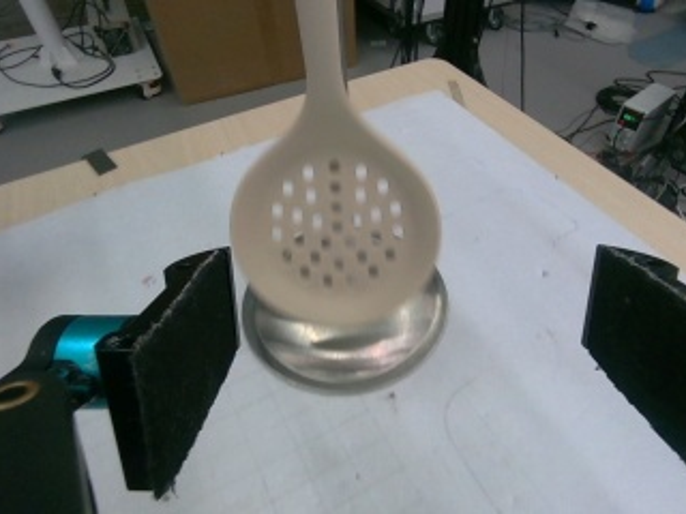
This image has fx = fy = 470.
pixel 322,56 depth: 18.7 centimetres.
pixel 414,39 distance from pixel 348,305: 212.4 centimetres.
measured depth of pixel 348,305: 25.1 centimetres.
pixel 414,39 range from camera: 209.0 centimetres.
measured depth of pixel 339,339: 31.6 centimetres.
